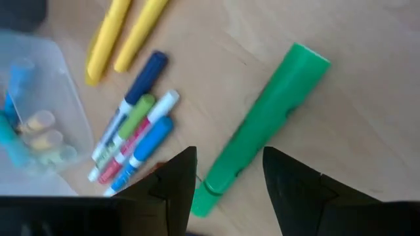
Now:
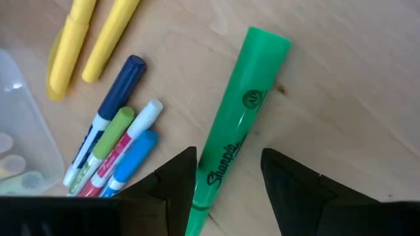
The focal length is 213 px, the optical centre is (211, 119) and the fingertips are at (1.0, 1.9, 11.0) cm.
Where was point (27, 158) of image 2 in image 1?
[64, 134]
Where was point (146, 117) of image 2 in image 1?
[164, 104]
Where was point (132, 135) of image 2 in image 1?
[152, 120]
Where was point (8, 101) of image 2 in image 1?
[53, 84]
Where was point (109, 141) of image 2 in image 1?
[132, 123]
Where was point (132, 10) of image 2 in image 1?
[159, 12]
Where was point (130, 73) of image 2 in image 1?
[154, 65]
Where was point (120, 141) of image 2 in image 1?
[141, 125]
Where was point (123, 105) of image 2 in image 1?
[145, 93]
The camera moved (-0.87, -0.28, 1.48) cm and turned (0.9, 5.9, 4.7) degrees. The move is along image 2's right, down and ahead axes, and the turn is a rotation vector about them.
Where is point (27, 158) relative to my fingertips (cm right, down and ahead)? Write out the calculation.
Match in image 1: (64, 134)
Lens distortion: small
Without the rotation = (64, 134) rotated by (-0.9, -5.9, -4.7) degrees = (31, 153)
Disparity in y = 153 - 158 = -5 px, too small to triangulate
Estimated depth ≈ 19.1 cm
Right of the camera ≈ -16.8 cm
Down from the camera ≈ 3.5 cm
Offset = (right, down, depth) - fingertips = (-16.8, 3.5, 19.1) - (1.0, 1.9, 11.0) = (-17.8, 1.6, 8.1) cm
Between the fingers? no
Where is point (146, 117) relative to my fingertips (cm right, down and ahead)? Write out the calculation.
Match in image 1: (164, 104)
Lens distortion: small
Without the rotation = (164, 104) rotated by (-0.9, -5.9, -4.7) degrees = (139, 112)
Disparity in x = 139 - 146 = -7 px, too small to triangulate
Estimated depth ≈ 12.2 cm
Right of the camera = (x - centre x) · depth / focal length = (146 - 211) · 12.2 / 213 = -3.7 cm
Down from the camera = (y - centre y) · depth / focal length = (117 - 119) · 12.2 / 213 = -0.1 cm
Offset = (right, down, depth) - fingertips = (-3.7, -0.1, 12.2) - (1.0, 1.9, 11.0) = (-4.7, -2.0, 1.2) cm
Between the fingers? no
